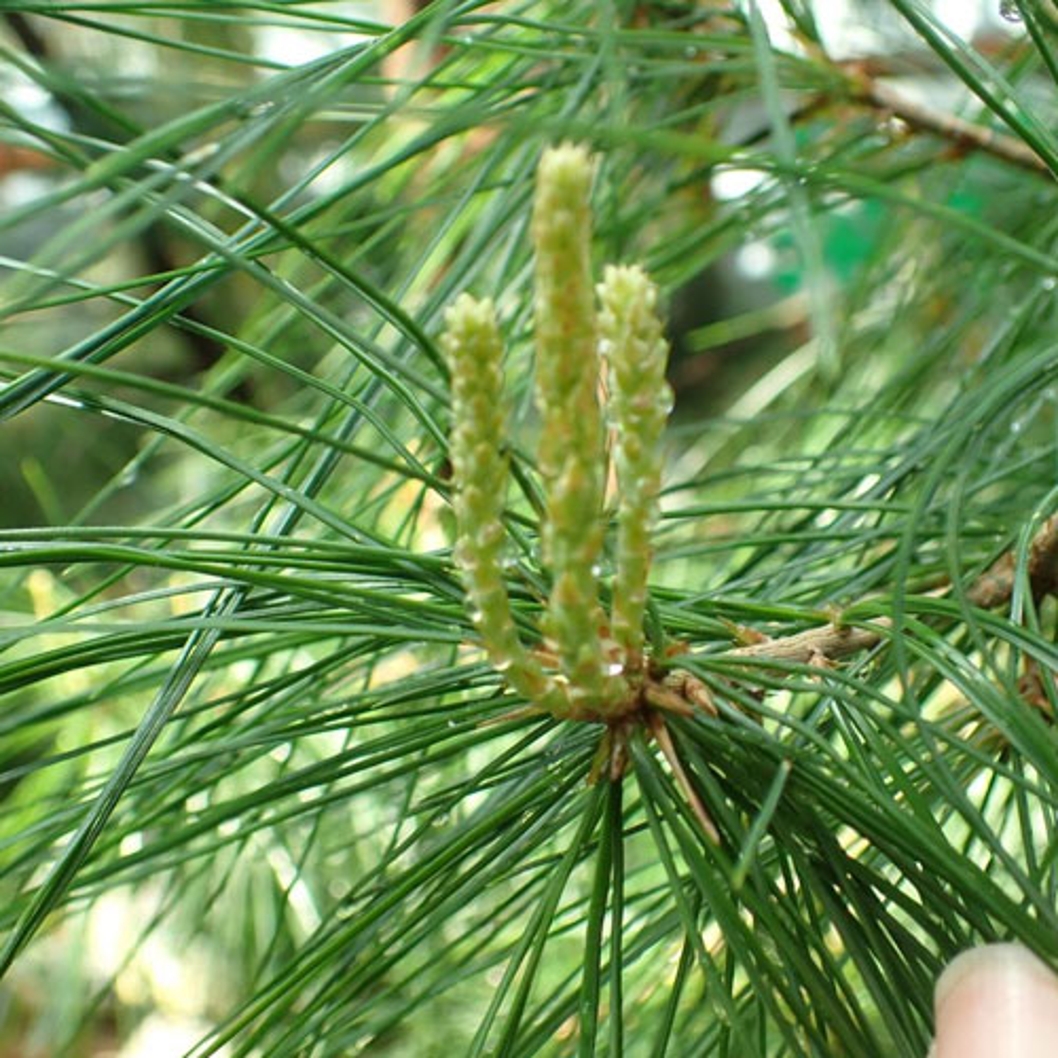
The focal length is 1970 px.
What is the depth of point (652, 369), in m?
0.193
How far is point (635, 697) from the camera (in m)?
0.213
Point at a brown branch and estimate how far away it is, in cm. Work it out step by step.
Pixel: (949, 125)
Endpoints: (855, 85), (1050, 170)
Size in the image = √((1050 - 855)² + (170 - 85)²) = 213 px
Physical size ≈ 3.5 cm
Distance from the camera = focal length × physical size / size in the image = 1970 × 3.5 / 213 = 32.4 cm
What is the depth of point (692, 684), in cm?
21.6
